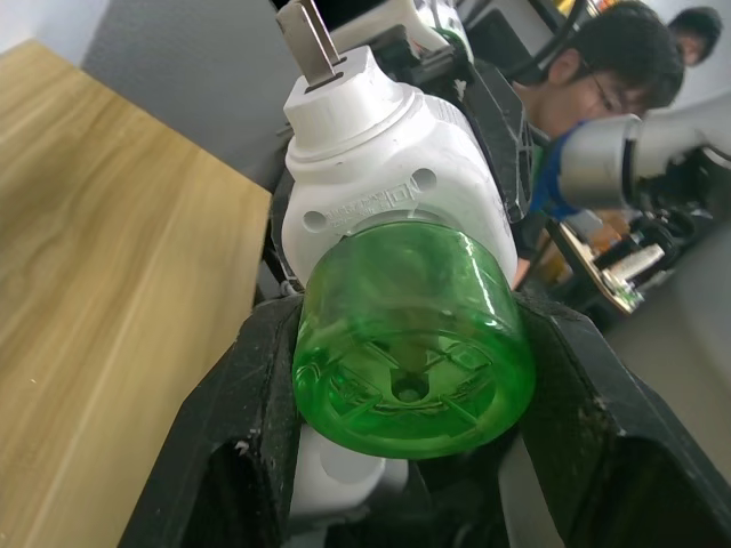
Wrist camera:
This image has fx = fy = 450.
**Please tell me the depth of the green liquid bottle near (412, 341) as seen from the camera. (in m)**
0.071

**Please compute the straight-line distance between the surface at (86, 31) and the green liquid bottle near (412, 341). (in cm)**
69.3

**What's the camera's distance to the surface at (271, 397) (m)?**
0.064

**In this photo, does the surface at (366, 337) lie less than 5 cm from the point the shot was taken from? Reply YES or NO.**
NO

